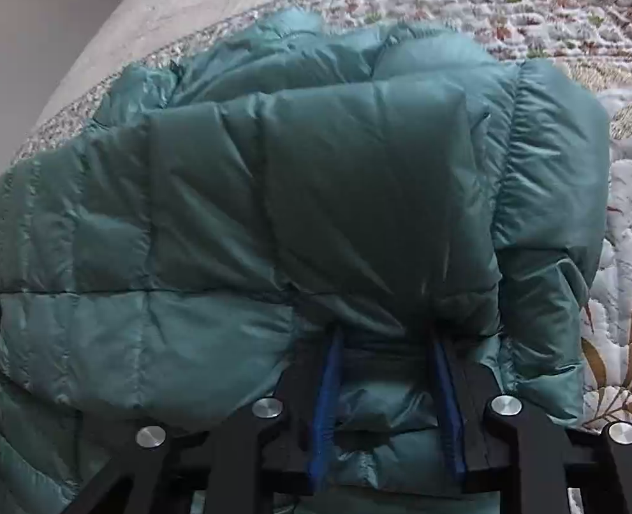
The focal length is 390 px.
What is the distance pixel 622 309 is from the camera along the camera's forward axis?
4.49 inches

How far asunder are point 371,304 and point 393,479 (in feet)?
0.173

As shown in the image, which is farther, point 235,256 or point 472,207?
point 235,256

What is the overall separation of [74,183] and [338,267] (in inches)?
5.00

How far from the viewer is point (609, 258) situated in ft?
0.408

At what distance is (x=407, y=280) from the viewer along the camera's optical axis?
0.103 m

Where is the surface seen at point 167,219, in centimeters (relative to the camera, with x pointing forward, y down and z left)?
(13.0, -1.2, 5.2)

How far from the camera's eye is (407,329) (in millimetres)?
106

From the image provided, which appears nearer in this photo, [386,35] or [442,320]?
[442,320]

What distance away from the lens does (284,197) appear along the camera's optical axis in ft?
0.368

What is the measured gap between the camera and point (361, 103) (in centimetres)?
10.3

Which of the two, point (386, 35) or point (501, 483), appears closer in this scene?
point (501, 483)

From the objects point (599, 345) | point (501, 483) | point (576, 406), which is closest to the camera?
point (501, 483)

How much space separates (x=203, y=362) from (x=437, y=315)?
0.072 m

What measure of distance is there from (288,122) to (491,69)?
0.074 m

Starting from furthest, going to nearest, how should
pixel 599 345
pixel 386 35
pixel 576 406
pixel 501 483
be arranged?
pixel 386 35
pixel 599 345
pixel 576 406
pixel 501 483

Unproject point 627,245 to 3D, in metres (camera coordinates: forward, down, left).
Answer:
(0.122, -0.002, -0.125)

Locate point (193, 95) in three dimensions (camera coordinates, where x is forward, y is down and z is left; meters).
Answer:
(0.233, -0.103, 0.084)

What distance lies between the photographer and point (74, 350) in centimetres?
13.5

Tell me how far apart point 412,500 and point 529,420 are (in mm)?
54

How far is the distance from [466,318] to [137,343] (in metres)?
0.109

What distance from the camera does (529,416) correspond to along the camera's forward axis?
0.066 metres

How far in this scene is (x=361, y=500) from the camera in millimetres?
105
